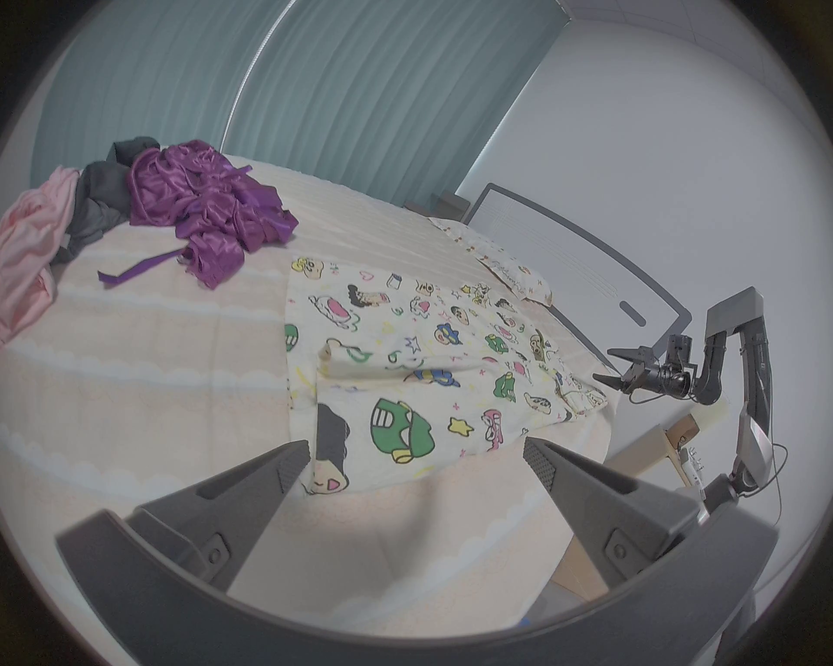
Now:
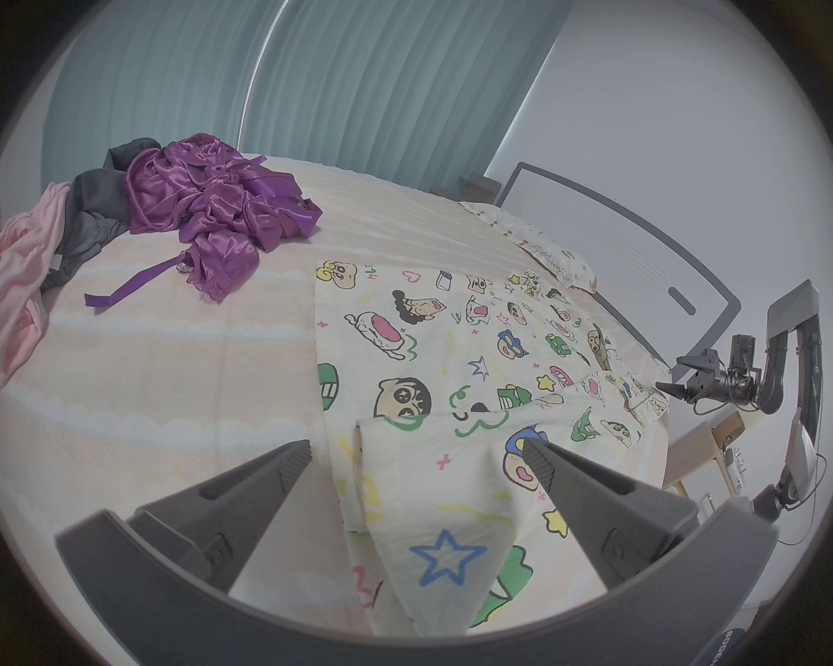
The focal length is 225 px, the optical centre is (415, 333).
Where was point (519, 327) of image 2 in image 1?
[459, 325]
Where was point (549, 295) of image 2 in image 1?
[498, 304]
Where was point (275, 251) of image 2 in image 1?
[258, 252]
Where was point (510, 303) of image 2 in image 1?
[455, 307]
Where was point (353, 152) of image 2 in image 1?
[332, 162]
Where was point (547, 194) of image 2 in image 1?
[512, 213]
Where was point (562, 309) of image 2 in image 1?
[508, 316]
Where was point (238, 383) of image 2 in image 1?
[229, 346]
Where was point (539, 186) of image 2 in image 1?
[506, 207]
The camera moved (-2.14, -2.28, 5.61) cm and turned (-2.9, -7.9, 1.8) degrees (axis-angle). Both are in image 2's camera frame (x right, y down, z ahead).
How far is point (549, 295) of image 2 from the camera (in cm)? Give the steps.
Match in image 1: (498, 304)
Lens distortion: too large to triangulate
Estimated depth: about 46.4 cm
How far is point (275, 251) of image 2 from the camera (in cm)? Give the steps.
Match in image 1: (258, 252)
Lens distortion: too large to triangulate
Estimated depth: about 21.9 cm
